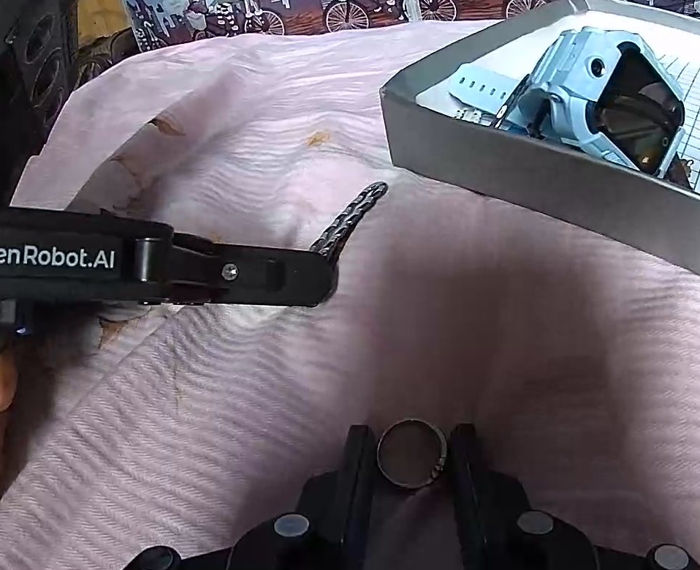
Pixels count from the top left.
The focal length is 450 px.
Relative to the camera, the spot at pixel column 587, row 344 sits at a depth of 0.099 m.
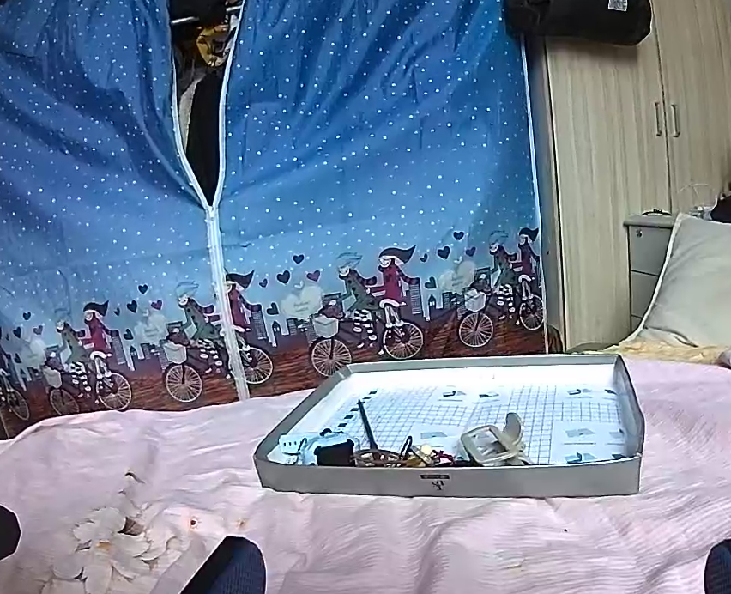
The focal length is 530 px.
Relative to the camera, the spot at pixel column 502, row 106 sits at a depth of 1.185 m.
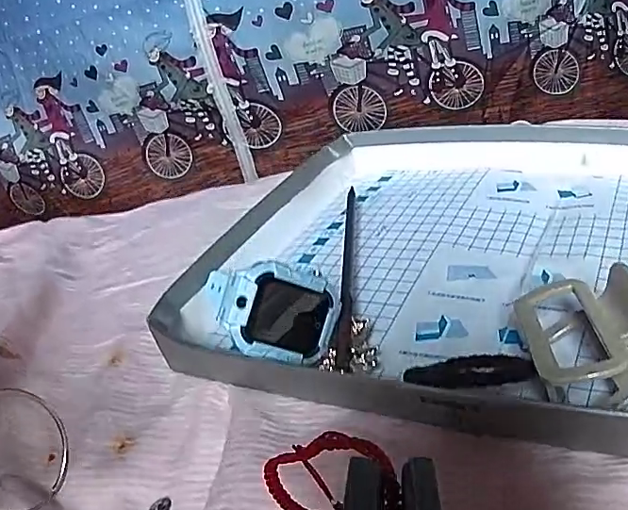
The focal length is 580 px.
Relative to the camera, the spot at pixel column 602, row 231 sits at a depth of 0.304 m.
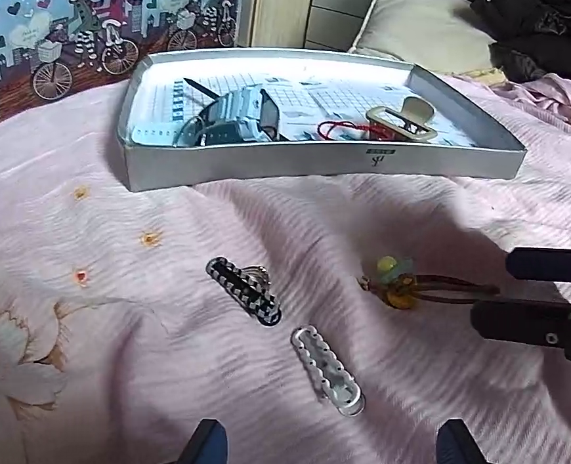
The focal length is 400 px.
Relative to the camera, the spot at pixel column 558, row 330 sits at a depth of 0.126 m.
